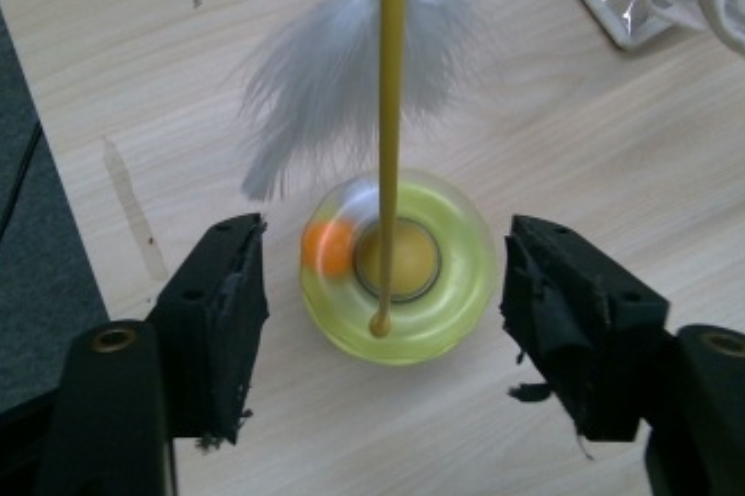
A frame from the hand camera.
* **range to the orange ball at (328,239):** 8.4 inches
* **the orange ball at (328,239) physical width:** 0.9 inches
